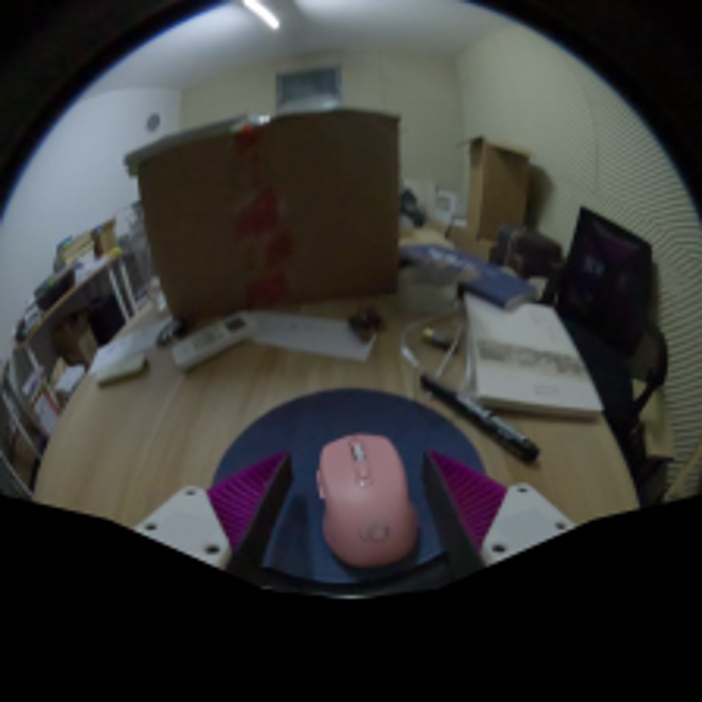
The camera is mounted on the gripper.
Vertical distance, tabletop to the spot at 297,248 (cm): 10
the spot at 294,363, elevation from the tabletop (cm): 0
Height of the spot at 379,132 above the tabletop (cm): 27
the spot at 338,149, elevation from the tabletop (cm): 25
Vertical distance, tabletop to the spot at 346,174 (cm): 21
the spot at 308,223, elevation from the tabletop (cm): 14
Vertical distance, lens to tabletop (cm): 21
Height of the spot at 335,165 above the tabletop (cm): 22
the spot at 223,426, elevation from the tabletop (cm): 0
